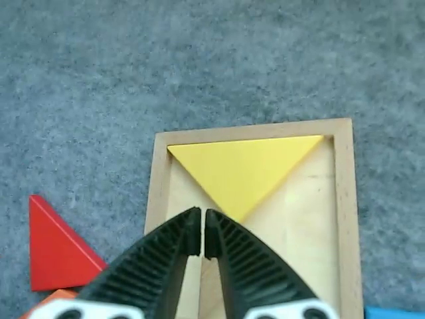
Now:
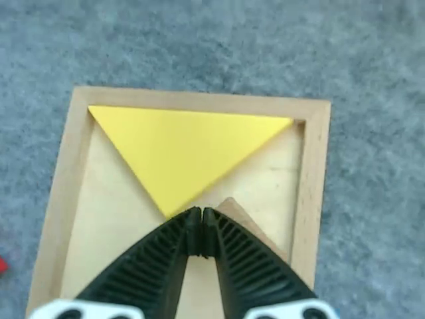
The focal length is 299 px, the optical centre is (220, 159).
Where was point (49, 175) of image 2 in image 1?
[142, 203]
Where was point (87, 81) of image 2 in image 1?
[164, 129]
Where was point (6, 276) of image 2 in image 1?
hidden
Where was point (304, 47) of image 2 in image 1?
[325, 79]
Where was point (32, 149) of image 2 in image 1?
[128, 185]
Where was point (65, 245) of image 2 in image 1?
hidden
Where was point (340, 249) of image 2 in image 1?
[380, 237]
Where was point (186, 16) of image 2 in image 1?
[231, 71]
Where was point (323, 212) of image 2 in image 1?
[361, 207]
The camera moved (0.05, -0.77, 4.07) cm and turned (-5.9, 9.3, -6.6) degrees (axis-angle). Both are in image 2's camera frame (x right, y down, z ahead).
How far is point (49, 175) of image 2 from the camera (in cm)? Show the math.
Same point in image 1: (142, 203)
Lens distortion: small
Corrected for the turn = (142, 203) rotated by (5.9, -9.3, 6.6) degrees = (85, 161)
Shift in x = 85 − 49 = 36 px
Pixels from centre = 85 − 220 = -135 px
Depth = (focal length × move right − pixels from centre × move ahead) / shift = (299 × 0.05 − (-135) × 4.07) / 36 = (14.95 − (-549.45)) / 36 = 564.4 / 36 = 15.7 cm
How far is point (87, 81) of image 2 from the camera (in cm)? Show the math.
Same point in image 1: (164, 129)
Lens distortion: small
Corrected for the turn = (164, 129) rotated by (5.9, -9.3, 6.6) degrees = (116, 86)
Shift in x = 116 − 87 = 29 px
Pixels from centre = 116 − 220 = -104 px
Depth = (focal length × move right − pixels from centre × move ahead) / shift = (299 × 0.05 − (-104) × 4.07) / 29 = (14.95 − (-423.28)) / 29 = 438.23 / 29 = 15.1 cm
